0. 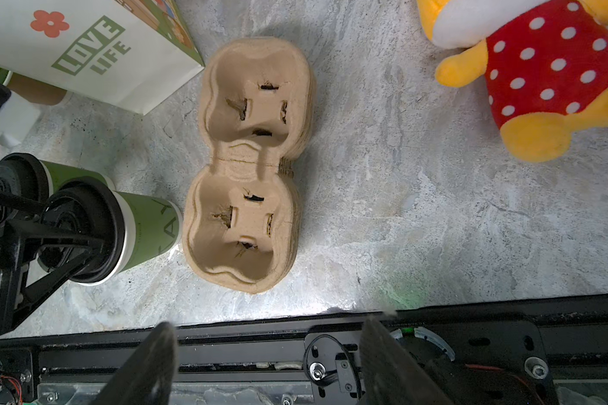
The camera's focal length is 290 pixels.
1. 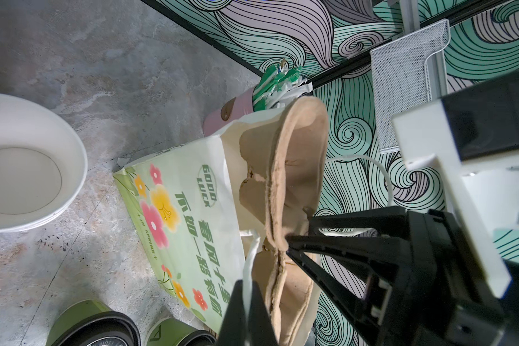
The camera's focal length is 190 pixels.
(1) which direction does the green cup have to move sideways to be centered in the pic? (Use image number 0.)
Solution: right
